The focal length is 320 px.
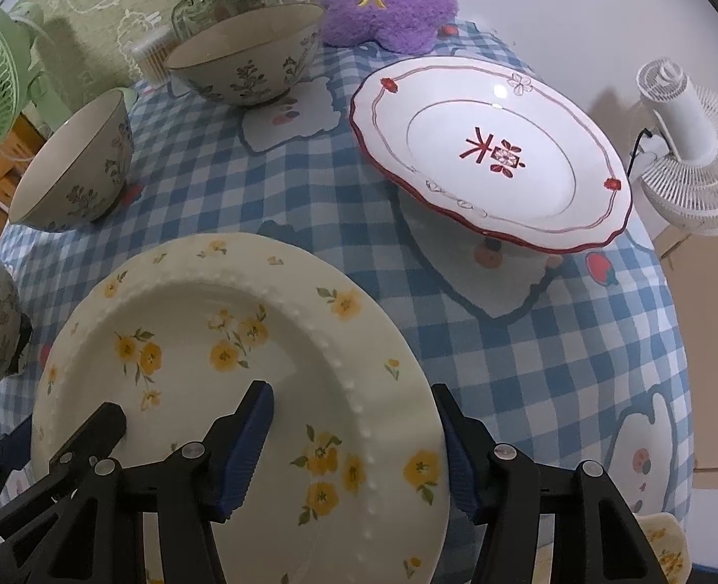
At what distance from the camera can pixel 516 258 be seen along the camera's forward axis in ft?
0.489

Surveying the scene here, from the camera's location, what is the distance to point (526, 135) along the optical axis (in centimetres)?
17.9

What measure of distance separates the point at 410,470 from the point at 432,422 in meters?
0.016

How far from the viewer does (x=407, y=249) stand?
0.154 m

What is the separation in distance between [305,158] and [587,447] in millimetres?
224

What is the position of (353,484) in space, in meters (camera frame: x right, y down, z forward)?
(-0.001, 0.061, 0.087)

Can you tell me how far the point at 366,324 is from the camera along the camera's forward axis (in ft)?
0.347

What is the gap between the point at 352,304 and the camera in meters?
0.110

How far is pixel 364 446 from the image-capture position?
0.088 metres

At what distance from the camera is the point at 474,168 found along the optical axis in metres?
0.168

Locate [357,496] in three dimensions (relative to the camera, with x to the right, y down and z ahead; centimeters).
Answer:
(0.0, 6.3, 8.4)

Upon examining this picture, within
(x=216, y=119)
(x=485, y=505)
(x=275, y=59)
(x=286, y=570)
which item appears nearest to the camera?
(x=485, y=505)

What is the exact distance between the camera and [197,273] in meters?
0.122

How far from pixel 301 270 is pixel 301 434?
0.202ft

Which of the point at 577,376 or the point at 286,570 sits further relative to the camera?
the point at 577,376

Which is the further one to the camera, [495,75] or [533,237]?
[495,75]

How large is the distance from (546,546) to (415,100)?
0.871 ft

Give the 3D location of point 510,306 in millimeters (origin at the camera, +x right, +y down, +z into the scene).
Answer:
(72, 6, 139)

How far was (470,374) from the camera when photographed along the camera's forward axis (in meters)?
0.128

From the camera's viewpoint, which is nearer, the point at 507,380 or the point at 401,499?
the point at 401,499

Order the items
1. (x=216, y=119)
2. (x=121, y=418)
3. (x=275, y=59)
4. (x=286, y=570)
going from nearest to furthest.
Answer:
(x=286, y=570)
(x=121, y=418)
(x=275, y=59)
(x=216, y=119)

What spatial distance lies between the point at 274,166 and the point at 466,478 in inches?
7.45

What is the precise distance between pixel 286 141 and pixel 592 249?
206 mm
